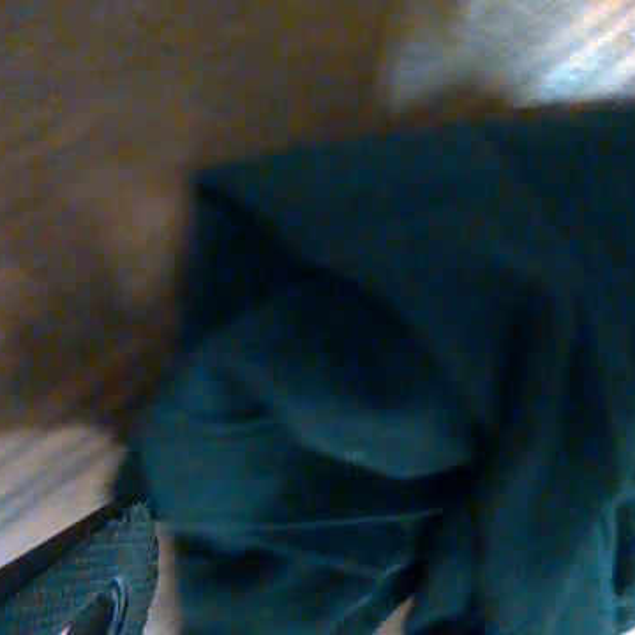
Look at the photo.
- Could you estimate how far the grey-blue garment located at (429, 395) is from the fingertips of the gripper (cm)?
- Around 2.3 cm, I'd say.
